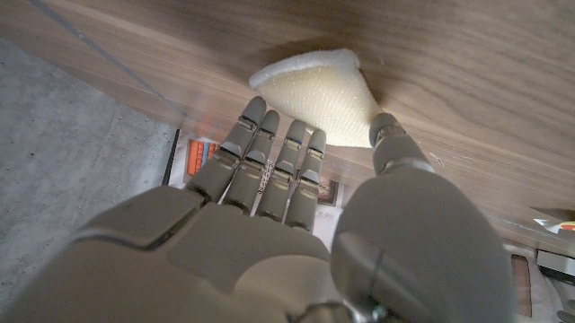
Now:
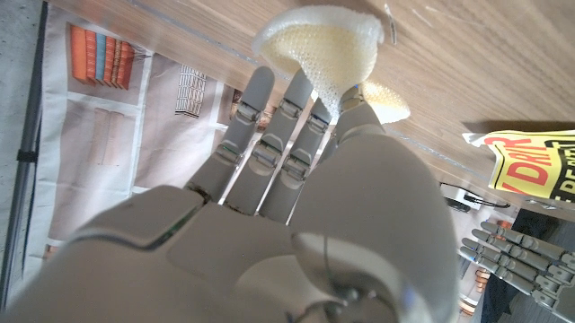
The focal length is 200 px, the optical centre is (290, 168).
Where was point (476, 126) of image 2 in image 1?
[550, 211]
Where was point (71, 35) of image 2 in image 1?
[190, 146]
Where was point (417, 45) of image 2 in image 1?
[461, 168]
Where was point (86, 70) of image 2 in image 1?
[195, 167]
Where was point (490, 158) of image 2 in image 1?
out of view
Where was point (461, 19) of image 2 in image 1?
[492, 162]
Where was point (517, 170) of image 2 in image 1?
out of view
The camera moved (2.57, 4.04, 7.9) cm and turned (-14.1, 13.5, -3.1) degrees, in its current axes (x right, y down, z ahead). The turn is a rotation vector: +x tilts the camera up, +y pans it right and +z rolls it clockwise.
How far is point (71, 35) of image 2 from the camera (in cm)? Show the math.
Same point in image 1: (190, 146)
Lens distortion: small, but non-square pixels can throw off triangulation
Depth by eye ~ 45.1 cm
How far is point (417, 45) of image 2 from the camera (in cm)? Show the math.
Same point in image 1: (461, 168)
Lens distortion: small, but non-square pixels can throw off triangulation
Depth by eye ~ 15.1 cm
